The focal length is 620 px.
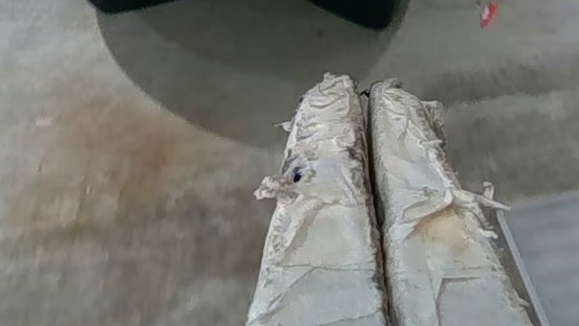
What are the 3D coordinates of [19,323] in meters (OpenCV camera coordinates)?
(-0.335, 0.199, 0.783)

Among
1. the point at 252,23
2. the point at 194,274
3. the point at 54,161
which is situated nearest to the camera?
the point at 194,274

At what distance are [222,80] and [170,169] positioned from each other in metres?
0.19

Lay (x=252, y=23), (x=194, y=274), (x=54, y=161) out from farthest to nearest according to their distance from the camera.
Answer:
(x=252, y=23) → (x=54, y=161) → (x=194, y=274)

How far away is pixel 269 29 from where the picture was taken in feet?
3.51

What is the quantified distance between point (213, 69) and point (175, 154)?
0.18m

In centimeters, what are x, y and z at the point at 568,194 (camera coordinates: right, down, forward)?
(37.0, 4.1, 80.7)

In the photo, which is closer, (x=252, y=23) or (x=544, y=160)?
(x=544, y=160)

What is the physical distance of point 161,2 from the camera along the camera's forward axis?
1161 millimetres

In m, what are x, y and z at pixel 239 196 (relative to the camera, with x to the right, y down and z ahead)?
(-0.069, 0.045, 0.858)

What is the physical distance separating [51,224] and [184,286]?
221 millimetres

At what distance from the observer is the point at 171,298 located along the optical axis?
30.73 inches

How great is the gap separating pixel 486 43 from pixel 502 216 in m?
0.32

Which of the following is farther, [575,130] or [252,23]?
[252,23]

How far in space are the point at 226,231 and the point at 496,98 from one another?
0.45 m

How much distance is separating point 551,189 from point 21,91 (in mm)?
835

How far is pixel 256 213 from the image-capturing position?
836 millimetres

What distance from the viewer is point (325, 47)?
102.9 centimetres

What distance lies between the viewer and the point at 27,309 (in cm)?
79.4

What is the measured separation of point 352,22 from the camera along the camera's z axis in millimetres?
1067

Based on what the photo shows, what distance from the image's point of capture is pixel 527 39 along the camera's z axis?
3.214ft

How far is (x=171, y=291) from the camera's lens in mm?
786

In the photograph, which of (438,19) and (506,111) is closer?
(506,111)
